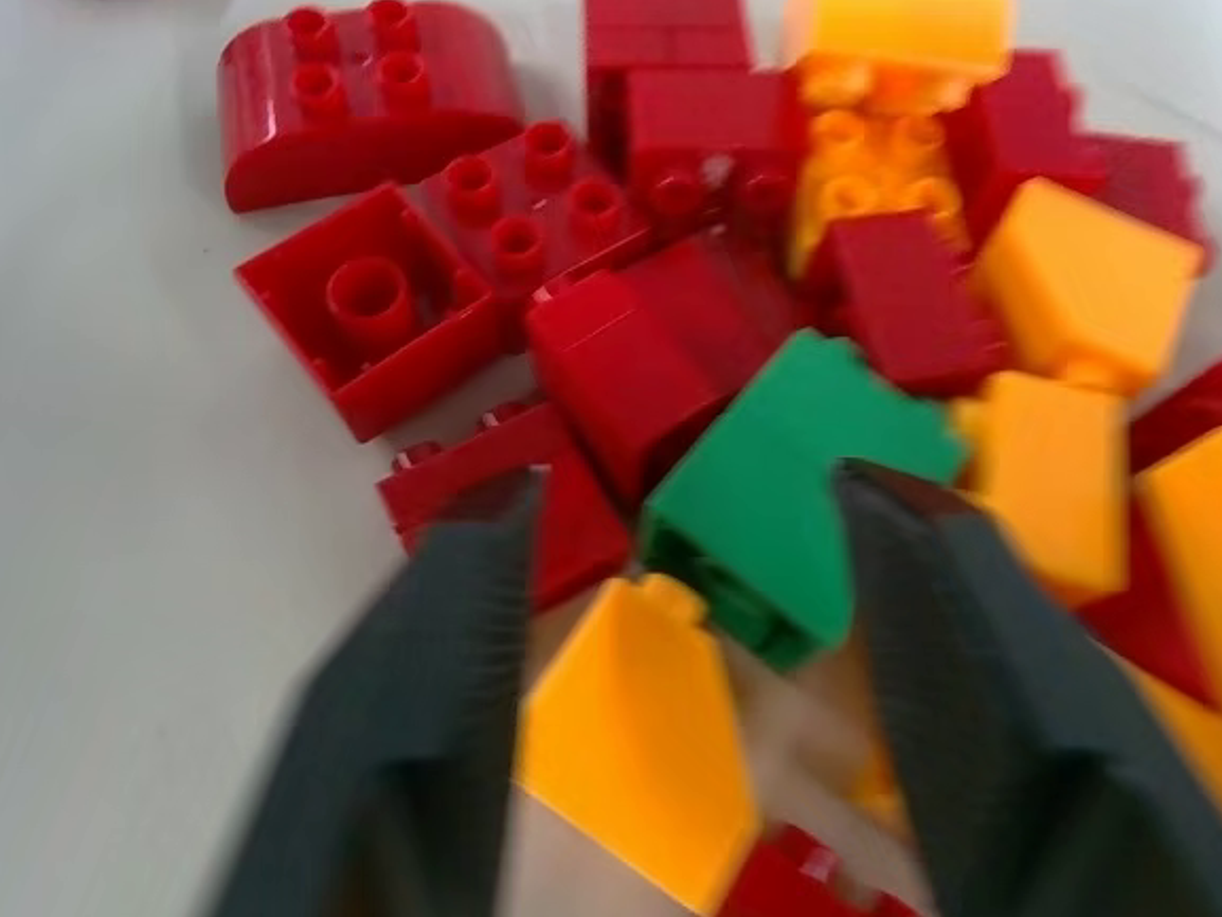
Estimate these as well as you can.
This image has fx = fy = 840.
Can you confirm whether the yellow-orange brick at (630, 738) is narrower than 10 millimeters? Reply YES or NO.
NO

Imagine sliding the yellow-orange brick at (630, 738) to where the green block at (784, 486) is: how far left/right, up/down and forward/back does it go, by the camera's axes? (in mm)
right 21 millimeters; up 31 millimeters; forward 12 millimeters

